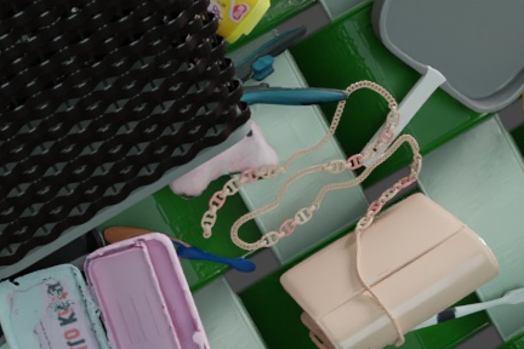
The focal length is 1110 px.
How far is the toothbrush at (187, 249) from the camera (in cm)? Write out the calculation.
Opposite edges: (102, 232), (254, 263)
Physical size across the view ~ 13.4 cm
Size in pixels = sqrt((254 - 102)**2 + (263 - 232)**2) = 155 px
Distance = focal length * physical size / size in pixels = 1110 * 13.4 / 155 = 96.0 cm
